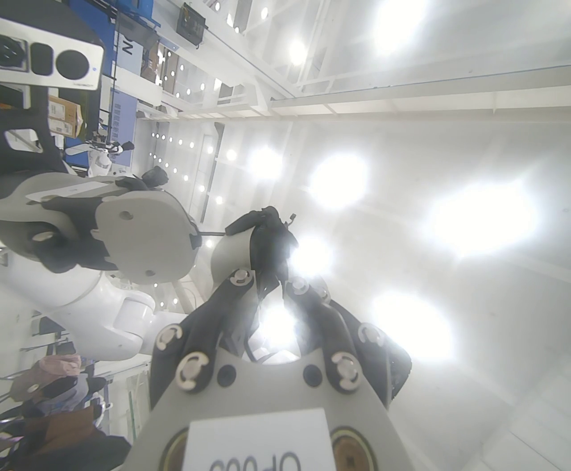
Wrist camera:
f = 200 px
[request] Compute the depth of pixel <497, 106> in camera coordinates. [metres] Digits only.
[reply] 2.68
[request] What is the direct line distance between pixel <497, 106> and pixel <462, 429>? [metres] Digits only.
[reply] 4.77
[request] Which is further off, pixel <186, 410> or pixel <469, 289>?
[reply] pixel <469, 289>
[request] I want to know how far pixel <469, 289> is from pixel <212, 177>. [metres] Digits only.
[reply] 6.47
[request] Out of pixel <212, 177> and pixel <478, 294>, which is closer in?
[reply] pixel <478, 294>
